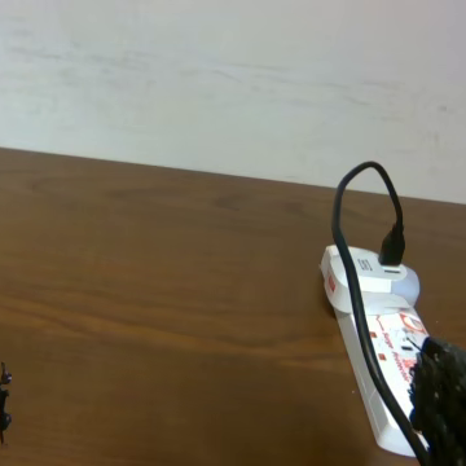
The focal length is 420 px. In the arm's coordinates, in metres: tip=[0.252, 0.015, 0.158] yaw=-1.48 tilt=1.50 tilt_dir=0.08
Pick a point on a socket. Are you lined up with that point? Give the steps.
Socket: at (382, 343)
Going straight down, the gripper lands: below the image
Offset right in the image ≈ 0.144 m
Offset up in the image ≈ 0.157 m
Image right, in the arm's axes = (cos(yaw), sin(yaw)) = (cos(-1.48), sin(-1.48)) = (0.091, -0.996)
Image up, in the arm's axes = (-sin(yaw), cos(yaw)) = (0.996, 0.091)
Move = offset right × image right + offset up × image up = 0.144 × (0.091, -0.996) + 0.157 × (0.996, 0.091) = (0.169, -0.129) m
Target = tip + move = (0.252, 0.015) + (0.169, -0.129) = (0.421, -0.114) m
Distance to move = √(0.169² + (-0.129)²) = 0.213 m
Lined up (within 0.02 m)? 0.213 ≥ 0.02, so no
